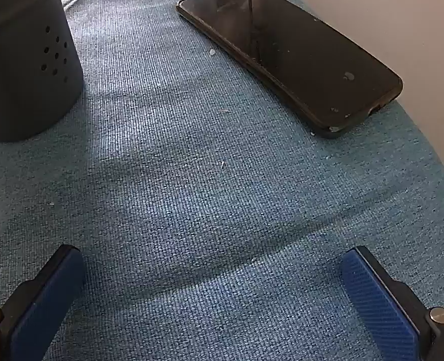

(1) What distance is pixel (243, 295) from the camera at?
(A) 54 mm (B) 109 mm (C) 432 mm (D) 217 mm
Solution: (B)
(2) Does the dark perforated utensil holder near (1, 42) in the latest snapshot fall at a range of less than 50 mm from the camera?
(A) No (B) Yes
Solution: (A)
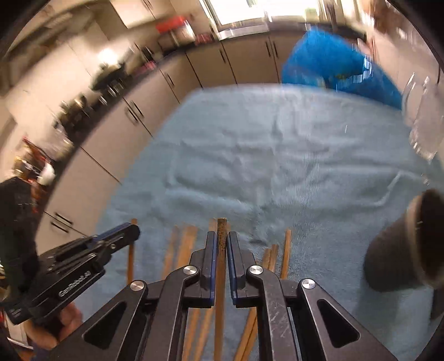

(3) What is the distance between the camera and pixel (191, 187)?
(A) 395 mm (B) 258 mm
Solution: (B)
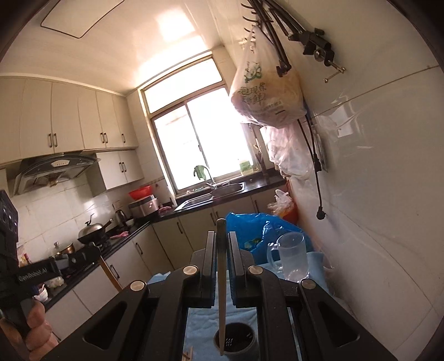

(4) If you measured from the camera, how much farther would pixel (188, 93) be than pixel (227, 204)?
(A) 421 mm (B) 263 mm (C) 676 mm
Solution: (A)
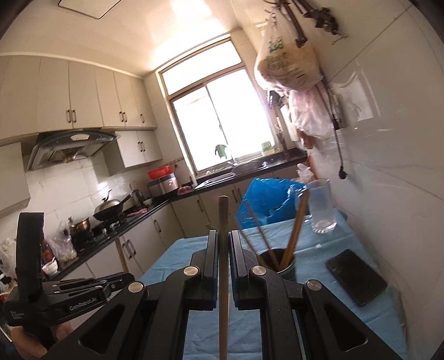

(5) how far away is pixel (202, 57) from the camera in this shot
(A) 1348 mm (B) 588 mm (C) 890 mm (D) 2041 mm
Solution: (D)
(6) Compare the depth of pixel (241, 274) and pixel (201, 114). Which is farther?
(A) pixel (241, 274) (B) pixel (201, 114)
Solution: (B)
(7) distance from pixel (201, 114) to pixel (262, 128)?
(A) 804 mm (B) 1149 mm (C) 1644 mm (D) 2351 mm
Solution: (A)
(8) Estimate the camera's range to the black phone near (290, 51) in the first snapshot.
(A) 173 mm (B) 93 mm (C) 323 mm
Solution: (A)
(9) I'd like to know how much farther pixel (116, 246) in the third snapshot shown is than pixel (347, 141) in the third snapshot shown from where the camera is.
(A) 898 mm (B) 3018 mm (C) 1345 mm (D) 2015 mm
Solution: (A)
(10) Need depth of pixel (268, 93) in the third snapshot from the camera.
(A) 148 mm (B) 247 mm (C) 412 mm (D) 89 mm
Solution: (C)
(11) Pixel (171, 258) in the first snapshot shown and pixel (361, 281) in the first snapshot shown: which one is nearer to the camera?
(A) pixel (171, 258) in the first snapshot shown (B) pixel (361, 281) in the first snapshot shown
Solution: (B)
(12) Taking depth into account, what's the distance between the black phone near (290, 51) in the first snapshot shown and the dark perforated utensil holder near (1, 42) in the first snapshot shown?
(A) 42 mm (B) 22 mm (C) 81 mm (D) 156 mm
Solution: (D)
